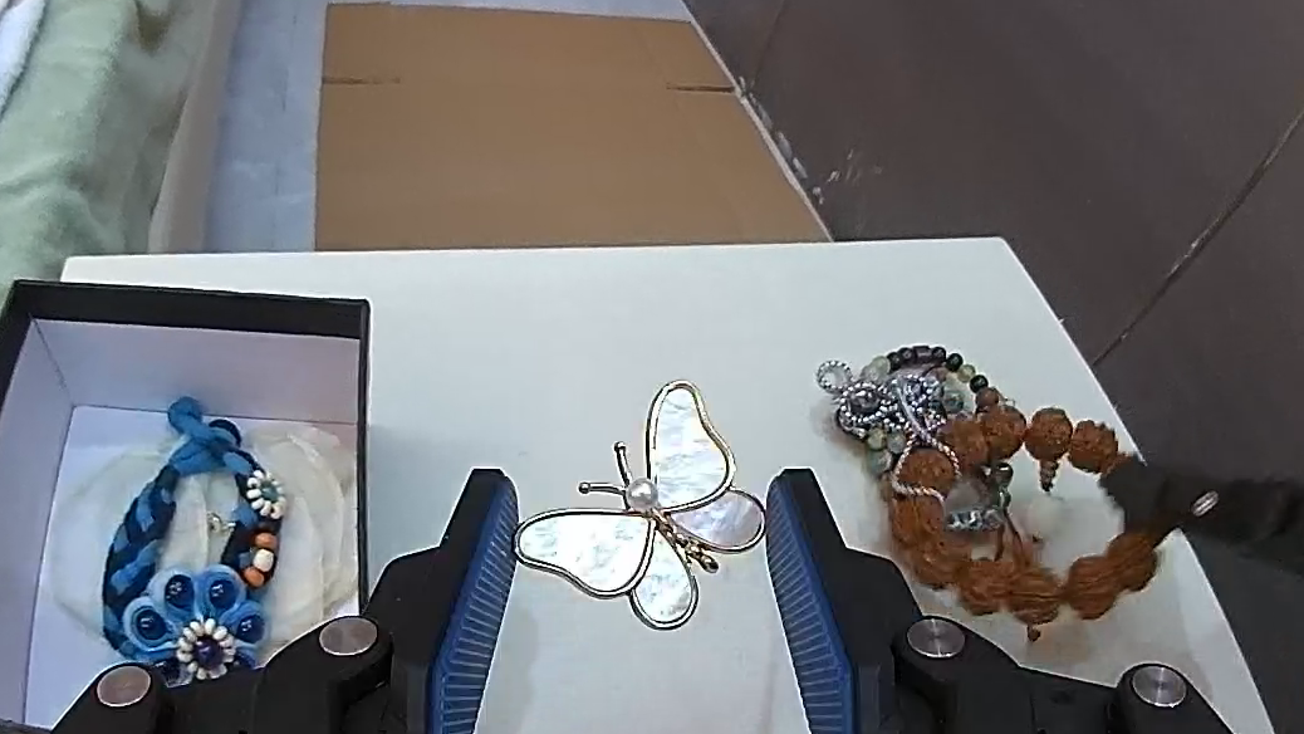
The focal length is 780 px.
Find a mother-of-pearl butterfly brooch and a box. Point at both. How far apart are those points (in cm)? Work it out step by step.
Mother-of-pearl butterfly brooch: at (641, 547), depth ~ 12.3 cm
Box: at (82, 371), depth ~ 18.5 cm
Gap across the image ~ 16.5 cm
Depth gap = 18.5 - 12.3 = 6.2 cm
Total distance = sqrt(gap across the image**2 + depth gap**2) = sqrt(16.5**2 + 6.2**2) = 17.6 cm
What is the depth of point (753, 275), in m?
0.322
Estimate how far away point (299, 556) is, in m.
0.190
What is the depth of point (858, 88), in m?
1.016
